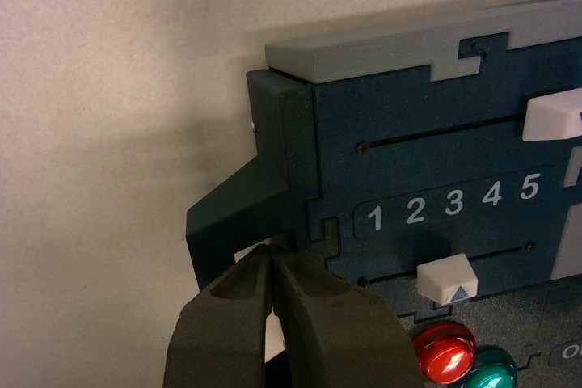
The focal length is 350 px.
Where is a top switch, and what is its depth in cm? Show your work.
Position in the image: (557, 119)
Endpoints: (554, 94), (557, 139)
Apparent span = sqrt((557 - 554)^2 + (139 - 94)^2) = 45 px
Actual span: about 1.5 cm
Depth = focal length * actual span / apparent span = 350 * 1.5 / 45 = 11.7 cm
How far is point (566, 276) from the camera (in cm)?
15.4
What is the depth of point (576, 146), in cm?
12.7
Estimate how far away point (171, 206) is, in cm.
20.9
